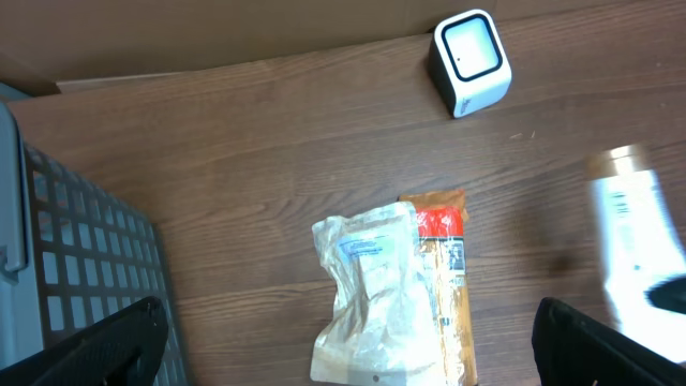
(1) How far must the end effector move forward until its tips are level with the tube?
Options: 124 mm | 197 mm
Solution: 197 mm
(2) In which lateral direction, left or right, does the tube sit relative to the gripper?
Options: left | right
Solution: right
